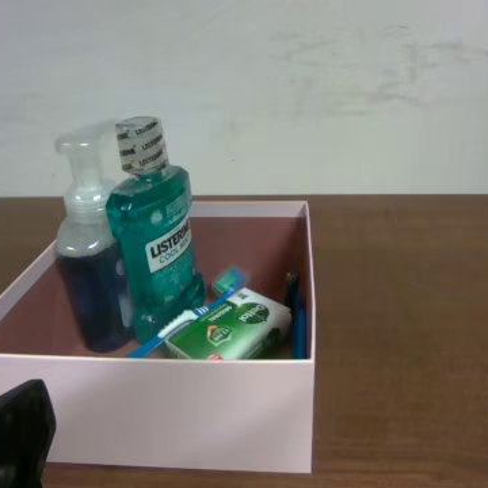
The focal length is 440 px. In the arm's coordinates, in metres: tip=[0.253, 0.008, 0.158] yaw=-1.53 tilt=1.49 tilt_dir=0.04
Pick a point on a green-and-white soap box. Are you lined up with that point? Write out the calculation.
Green-and-white soap box: at (229, 326)
Where the gripper would land if it went straight down: below the image
Offset right in the image ≈ -0.032 m
Offset up in the image ≈ 0.197 m
Image right, in the arm's axes = (cos(yaw), sin(yaw)) = (cos(-1.53), sin(-1.53)) = (0.041, -0.999)
Image up, in the arm's axes = (-sin(yaw), cos(yaw)) = (0.999, 0.041)
Move = offset right × image right + offset up × image up = -0.032 × (0.041, -0.999) + 0.197 × (0.999, 0.041) = (0.195, 0.040) m
Goal = tip + move = (0.253, 0.008) + (0.195, 0.040) = (0.448, 0.048) m
Length of the move = √(0.195² + 0.040²) = 0.199 m
Lined up (within 0.02 m)? 0.199 ≥ 0.02, so no
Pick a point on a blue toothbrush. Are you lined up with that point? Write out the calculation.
Blue toothbrush: at (189, 315)
Where the gripper would land if it went straight down: below the image
Offset right in the image ≈ -0.065 m
Offset up in the image ≈ 0.213 m
Image right, in the arm's axes = (cos(yaw), sin(yaw)) = (cos(-1.53), sin(-1.53)) = (0.041, -0.999)
Image up, in the arm's axes = (-sin(yaw), cos(yaw)) = (0.999, 0.041)
Move = offset right × image right + offset up × image up = -0.065 × (0.041, -0.999) + 0.213 × (0.999, 0.041) = (0.210, 0.074) m
Goal = tip + move = (0.253, 0.008) + (0.210, 0.074) = (0.463, 0.082) m
Length of the move = √(0.210² + 0.074²) = 0.223 m
Lined up (within 0.02 m)? 0.223 ≥ 0.02, so no
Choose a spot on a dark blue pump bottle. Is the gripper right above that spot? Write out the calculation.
Dark blue pump bottle: at (88, 273)
Where the gripper would land if it went straight down: below the image
Offset right in the image ≈ -0.131 m
Offset up in the image ≈ 0.200 m
Image right, in the arm's axes = (cos(yaw), sin(yaw)) = (cos(-1.53), sin(-1.53)) = (0.041, -0.999)
Image up, in the arm's axes = (-sin(yaw), cos(yaw)) = (0.999, 0.041)
Move = offset right × image right + offset up × image up = -0.131 × (0.041, -0.999) + 0.200 × (0.999, 0.041) = (0.194, 0.139) m
Goal = tip + move = (0.253, 0.008) + (0.194, 0.139) = (0.447, 0.147) m
Length of the move = √(0.194² + 0.139²) = 0.239 m
Lined up (within 0.02 m)? 0.239 ≥ 0.02, so no
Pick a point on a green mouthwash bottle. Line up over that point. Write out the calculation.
Green mouthwash bottle: at (155, 236)
Where the gripper would land if it went straight down: below the image
Offset right in the image ≈ -0.081 m
Offset up in the image ≈ 0.208 m
Image right, in the arm's axes = (cos(yaw), sin(yaw)) = (cos(-1.53), sin(-1.53)) = (0.041, -0.999)
Image up, in the arm's axes = (-sin(yaw), cos(yaw)) = (0.999, 0.041)
Move = offset right × image right + offset up × image up = -0.081 × (0.041, -0.999) + 0.208 × (0.999, 0.041) = (0.204, 0.089) m
Goal = tip + move = (0.253, 0.008) + (0.204, 0.089) = (0.457, 0.097) m
Length of the move = √(0.204² + 0.089²) = 0.223 m
Lined up already (within 0.02 m)? 0.223 ≥ 0.02, so no
